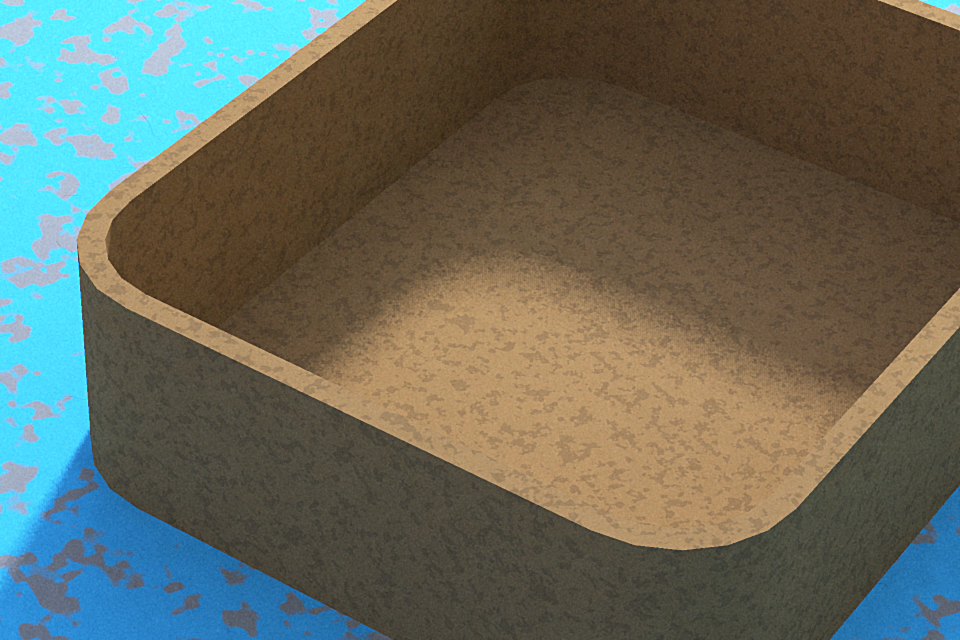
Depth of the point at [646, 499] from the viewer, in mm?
799mm.
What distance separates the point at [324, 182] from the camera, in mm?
871mm.
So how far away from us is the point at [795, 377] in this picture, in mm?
841mm.
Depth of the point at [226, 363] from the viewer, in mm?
740mm.
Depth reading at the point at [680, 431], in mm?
822mm.
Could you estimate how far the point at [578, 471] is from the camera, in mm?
807mm.
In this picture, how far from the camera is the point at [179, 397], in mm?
759mm.
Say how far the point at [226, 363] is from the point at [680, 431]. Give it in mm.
145mm.
